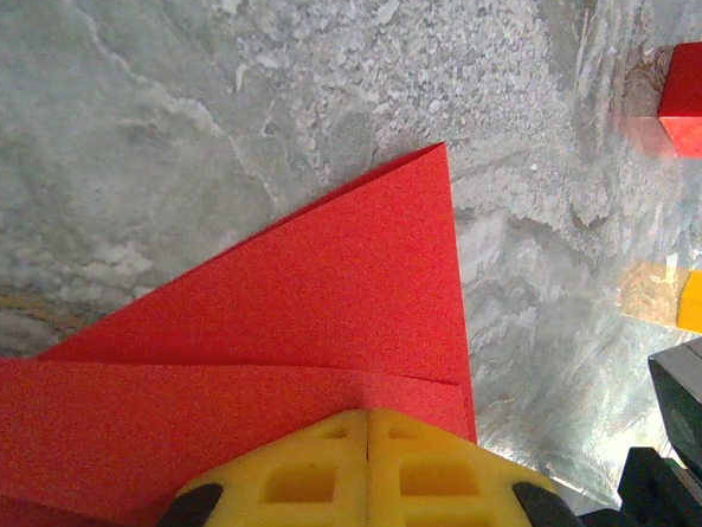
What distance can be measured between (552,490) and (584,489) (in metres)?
0.224

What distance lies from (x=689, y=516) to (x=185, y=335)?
0.170 metres

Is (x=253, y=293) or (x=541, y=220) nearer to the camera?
(x=253, y=293)

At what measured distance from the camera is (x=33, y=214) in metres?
0.049

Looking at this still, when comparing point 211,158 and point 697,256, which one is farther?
point 697,256

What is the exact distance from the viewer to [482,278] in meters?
0.118

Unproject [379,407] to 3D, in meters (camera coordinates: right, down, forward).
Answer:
(0.006, 0.028, 0.090)

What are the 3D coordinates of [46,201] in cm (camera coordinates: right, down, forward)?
(-3.2, -0.7, 4.9)

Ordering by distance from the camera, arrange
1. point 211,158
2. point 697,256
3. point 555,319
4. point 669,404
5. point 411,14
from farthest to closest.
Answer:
point 697,256
point 555,319
point 669,404
point 411,14
point 211,158

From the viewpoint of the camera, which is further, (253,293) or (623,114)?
(623,114)

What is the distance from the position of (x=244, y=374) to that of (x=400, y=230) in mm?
38

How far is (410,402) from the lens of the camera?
9.9 centimetres

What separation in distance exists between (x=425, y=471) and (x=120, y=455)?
4.3 centimetres

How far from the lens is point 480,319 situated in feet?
0.401

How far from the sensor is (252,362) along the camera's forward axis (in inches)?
2.73

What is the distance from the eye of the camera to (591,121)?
147 mm

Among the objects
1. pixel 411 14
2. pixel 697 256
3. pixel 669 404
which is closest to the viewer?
pixel 411 14

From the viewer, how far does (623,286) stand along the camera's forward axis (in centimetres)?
21.2

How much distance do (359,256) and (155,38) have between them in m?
0.044

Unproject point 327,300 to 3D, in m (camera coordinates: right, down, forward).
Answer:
(-0.004, 0.006, 0.077)

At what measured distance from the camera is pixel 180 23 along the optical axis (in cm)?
5.5

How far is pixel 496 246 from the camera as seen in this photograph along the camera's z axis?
0.120 meters
